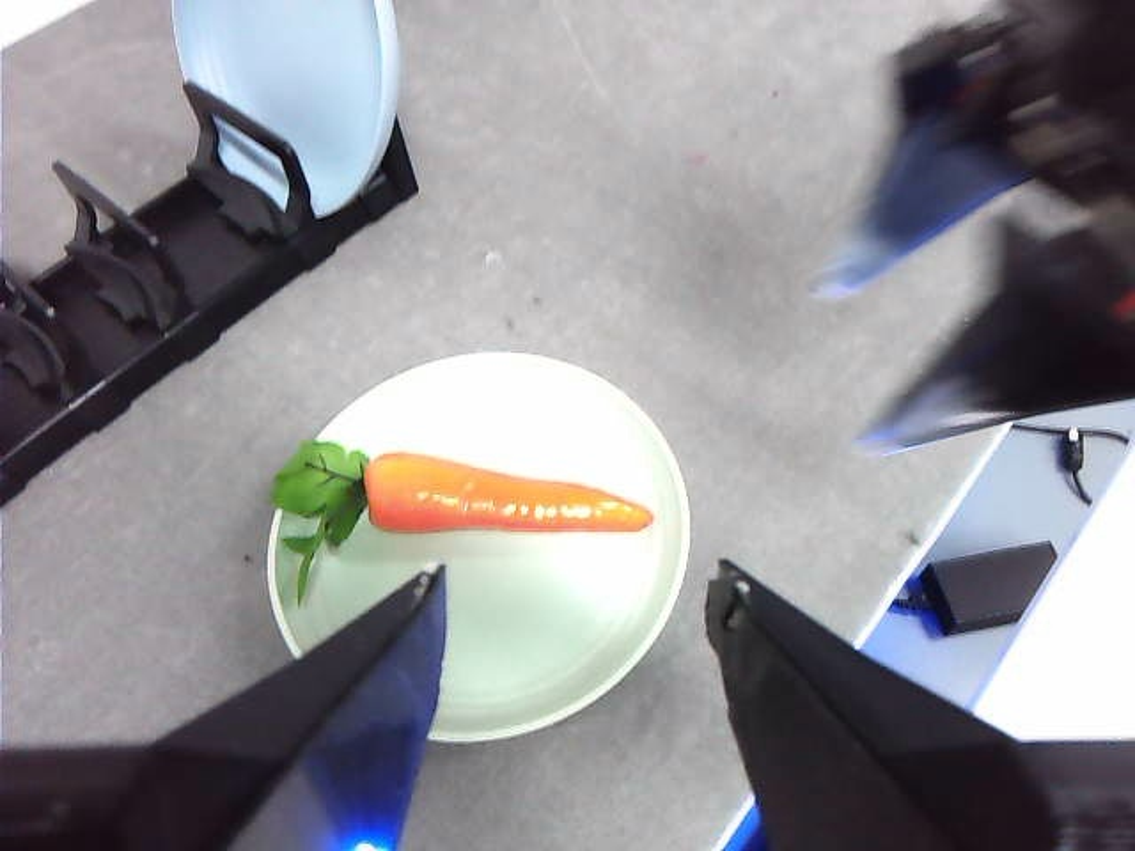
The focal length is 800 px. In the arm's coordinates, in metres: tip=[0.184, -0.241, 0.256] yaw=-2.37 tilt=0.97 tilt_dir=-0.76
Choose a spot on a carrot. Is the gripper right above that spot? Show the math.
Carrot: pixel (415, 491)
Where the gripper would land: (617, 836)
Error right in the picture ≈ -0.093 m
Error up in the picture ≈ 0.146 m
Picture right, in the arm's axes = (cos(yaw), sin(yaw)) = (cos(-2.37), sin(-2.37)) = (-0.717, -0.697)
Picture up, in the arm's axes = (-sin(yaw), cos(yaw)) = (0.697, -0.717)
Move = error right × picture right + error up × picture up = -0.093 × (-0.717, -0.697) + 0.146 × (0.697, -0.717) = (0.168, -0.040) m
New position = tip + move = (0.184, -0.241) + (0.168, -0.040) = (0.352, -0.281) m
Length of the move = √(0.168² + (-0.040)²) = 0.173 m
Lined up (within 0.02 m)? 0.173 ≥ 0.02, so no
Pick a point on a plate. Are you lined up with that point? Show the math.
Plate: pixel (557, 612)
Where the gripper would land: (617, 836)
Error right in the picture ≈ -0.025 m
Error up in the picture ≈ 0.094 m
Picture right, in the arm's axes = (cos(yaw), sin(yaw)) = (cos(-2.37), sin(-2.37)) = (-0.717, -0.697)
Picture up, in the arm's axes = (-sin(yaw), cos(yaw)) = (0.697, -0.717)
Move = error right × picture right + error up × picture up = -0.025 × (-0.717, -0.697) + 0.094 × (0.697, -0.717) = (0.083, -0.050) m
New position = tip + move = (0.184, -0.241) + (0.083, -0.050) = (0.267, -0.291) m
Length of the move = √(0.083² + (-0.050)²) = 0.097 m
Lined up (within 0.02 m)? 0.097 ≥ 0.02, so no
